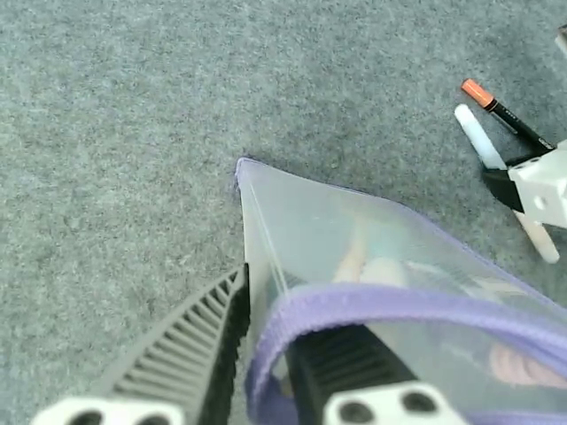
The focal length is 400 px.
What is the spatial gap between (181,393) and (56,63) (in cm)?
27.8

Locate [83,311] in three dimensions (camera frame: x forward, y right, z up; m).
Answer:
(0.260, -0.129, -0.064)

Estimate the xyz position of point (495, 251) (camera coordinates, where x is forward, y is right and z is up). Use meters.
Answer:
(0.316, 0.168, -0.030)

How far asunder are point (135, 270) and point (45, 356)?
0.075m

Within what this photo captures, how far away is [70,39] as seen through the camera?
0.928 ft

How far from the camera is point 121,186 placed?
0.275m

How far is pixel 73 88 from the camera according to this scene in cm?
27.8

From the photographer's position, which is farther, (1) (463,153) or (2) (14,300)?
(1) (463,153)

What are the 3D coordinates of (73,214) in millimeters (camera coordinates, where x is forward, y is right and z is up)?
(267, -139, -1)

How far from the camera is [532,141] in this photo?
0.329 m

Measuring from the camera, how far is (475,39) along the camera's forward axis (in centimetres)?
33.9

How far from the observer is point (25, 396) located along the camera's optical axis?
248 mm

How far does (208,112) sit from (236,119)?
0.069 ft

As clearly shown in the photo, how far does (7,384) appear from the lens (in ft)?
0.812

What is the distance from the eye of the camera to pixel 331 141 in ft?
1.001

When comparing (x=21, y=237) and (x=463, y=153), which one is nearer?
(x=21, y=237)

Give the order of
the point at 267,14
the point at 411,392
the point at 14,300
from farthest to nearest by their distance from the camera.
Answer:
the point at 267,14
the point at 14,300
the point at 411,392

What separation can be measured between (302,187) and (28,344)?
203 mm

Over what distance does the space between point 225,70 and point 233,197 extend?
0.317 ft

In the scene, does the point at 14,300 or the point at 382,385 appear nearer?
the point at 382,385

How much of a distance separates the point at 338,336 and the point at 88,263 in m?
0.216

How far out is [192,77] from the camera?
29.4 centimetres

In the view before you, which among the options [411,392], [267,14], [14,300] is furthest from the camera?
[267,14]
